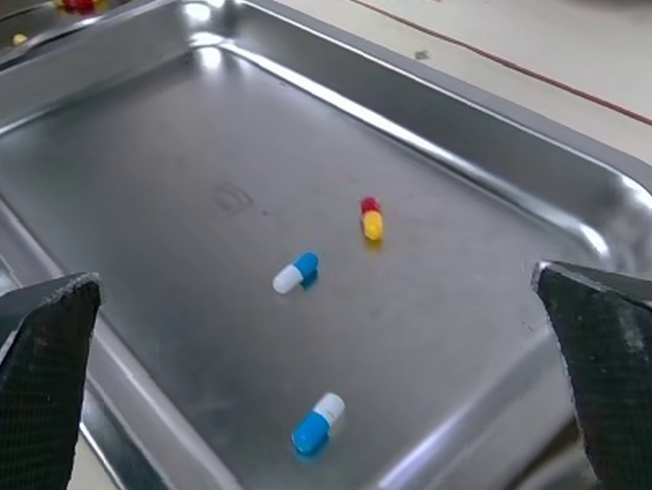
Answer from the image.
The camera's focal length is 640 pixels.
the tray at (148,28) camera distance = 36.1 cm
the spot at (605,284) depth = 8.9 cm
the spot at (83,151) depth estimate = 30.2 cm
the spot at (576,239) distance from lens = 24.5 cm
the spot at (330,96) observed depth = 32.6 cm
the spot at (287,435) observed depth = 19.0 cm
